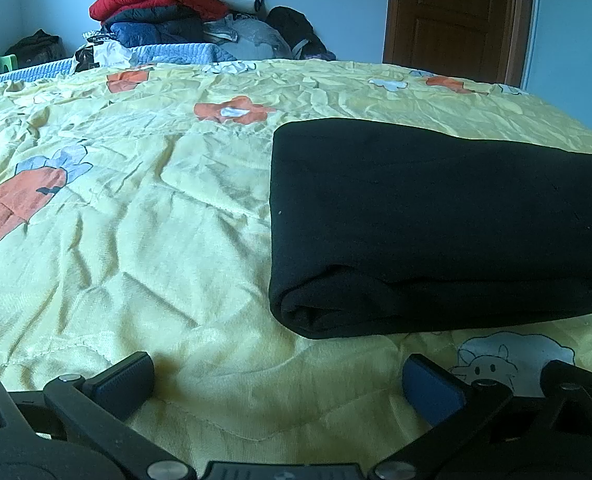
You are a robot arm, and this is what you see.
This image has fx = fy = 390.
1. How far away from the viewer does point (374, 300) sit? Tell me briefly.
In camera coordinates, point (374, 300) has a depth of 15.4 cm.
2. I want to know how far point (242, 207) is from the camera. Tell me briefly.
In this image, the depth of point (242, 207) is roughly 24.7 cm.
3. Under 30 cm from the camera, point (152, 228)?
Yes.
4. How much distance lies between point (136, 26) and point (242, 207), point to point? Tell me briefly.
The distance separating point (136, 26) and point (242, 207) is roughly 184.8 cm.
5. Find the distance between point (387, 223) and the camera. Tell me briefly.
Relative to the camera, point (387, 223) sits at a depth of 18.7 cm.
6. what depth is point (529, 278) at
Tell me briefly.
From where the picture was taken, point (529, 278) is about 16.0 cm away.
